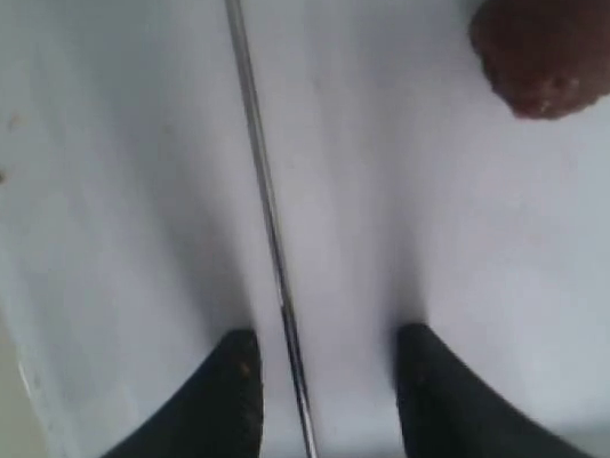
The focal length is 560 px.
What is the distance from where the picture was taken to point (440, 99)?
0.335 feet

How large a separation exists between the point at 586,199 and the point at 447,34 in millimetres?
41

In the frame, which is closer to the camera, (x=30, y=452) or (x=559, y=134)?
(x=559, y=134)

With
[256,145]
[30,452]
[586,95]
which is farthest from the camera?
[30,452]

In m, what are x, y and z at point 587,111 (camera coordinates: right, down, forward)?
(0.052, -0.022, 0.102)

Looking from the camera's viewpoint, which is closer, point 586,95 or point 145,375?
point 586,95

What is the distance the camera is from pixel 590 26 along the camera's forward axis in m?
0.080

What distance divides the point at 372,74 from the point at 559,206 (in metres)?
0.044

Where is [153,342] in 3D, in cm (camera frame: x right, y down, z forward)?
(-3.2, 2.4, 12.0)

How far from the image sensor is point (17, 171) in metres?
0.109

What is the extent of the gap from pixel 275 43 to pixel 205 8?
0.014 m

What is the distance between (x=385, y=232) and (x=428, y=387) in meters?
0.031

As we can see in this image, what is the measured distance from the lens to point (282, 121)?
105 millimetres

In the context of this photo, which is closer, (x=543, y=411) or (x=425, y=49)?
(x=425, y=49)

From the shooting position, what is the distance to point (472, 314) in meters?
0.115

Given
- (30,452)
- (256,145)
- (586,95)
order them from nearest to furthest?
1. (586,95)
2. (256,145)
3. (30,452)

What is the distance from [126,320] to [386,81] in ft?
0.233

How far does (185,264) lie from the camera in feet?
0.375

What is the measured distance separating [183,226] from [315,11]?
4.8 cm

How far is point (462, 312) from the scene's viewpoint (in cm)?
11.5

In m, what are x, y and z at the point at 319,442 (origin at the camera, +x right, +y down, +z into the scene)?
(0.003, 0.047, 0.127)

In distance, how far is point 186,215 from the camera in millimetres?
111

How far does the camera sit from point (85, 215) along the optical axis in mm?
112
